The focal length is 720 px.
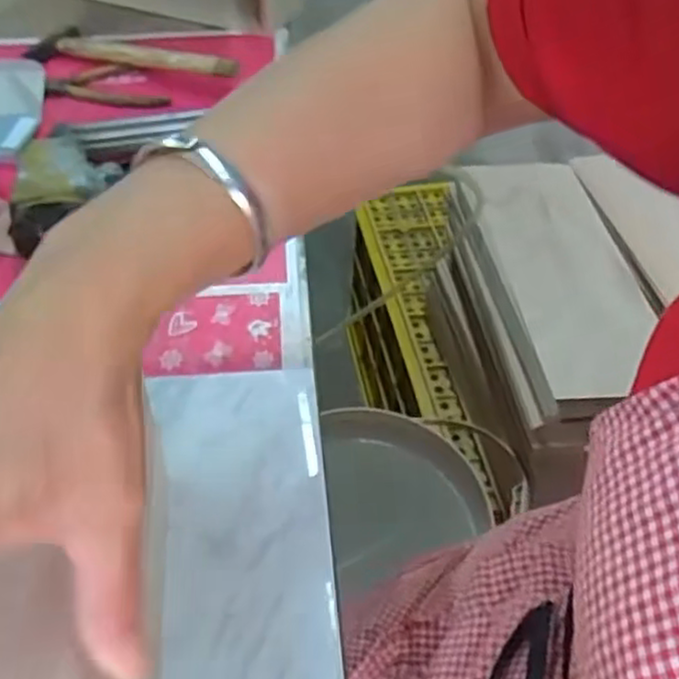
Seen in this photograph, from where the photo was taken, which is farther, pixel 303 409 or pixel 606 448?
pixel 303 409

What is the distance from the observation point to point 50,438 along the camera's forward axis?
0.225 meters

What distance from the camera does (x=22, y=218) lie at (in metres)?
0.482

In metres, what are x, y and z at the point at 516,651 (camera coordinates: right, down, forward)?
(0.081, 0.143, 0.351)

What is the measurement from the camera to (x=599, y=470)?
231 mm

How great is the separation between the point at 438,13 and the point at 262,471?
0.848ft

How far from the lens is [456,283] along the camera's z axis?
82.7 cm

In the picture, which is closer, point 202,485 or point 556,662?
point 556,662

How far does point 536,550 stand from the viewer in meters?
0.385

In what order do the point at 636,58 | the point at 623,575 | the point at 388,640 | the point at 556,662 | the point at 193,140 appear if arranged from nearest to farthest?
the point at 623,575 < the point at 636,58 < the point at 193,140 < the point at 556,662 < the point at 388,640

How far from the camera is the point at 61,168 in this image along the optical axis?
1.676 feet

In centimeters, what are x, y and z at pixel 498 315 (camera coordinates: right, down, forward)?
(16.7, -2.7, 76.1)

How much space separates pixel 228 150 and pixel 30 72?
51.8 centimetres

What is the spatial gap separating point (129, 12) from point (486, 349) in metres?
0.581

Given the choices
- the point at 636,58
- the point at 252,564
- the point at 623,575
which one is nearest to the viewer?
the point at 623,575

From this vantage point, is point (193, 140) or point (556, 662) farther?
point (556, 662)

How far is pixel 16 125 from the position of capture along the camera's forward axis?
2.081 feet

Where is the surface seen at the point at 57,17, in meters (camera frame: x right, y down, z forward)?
(-0.352, -0.400, 0.847)

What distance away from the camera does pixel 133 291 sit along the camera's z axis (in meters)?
0.240

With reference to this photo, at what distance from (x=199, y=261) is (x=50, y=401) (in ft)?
0.220

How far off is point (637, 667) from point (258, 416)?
0.276 m

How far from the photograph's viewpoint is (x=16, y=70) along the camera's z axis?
65.7 centimetres

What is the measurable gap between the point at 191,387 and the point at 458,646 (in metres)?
0.206
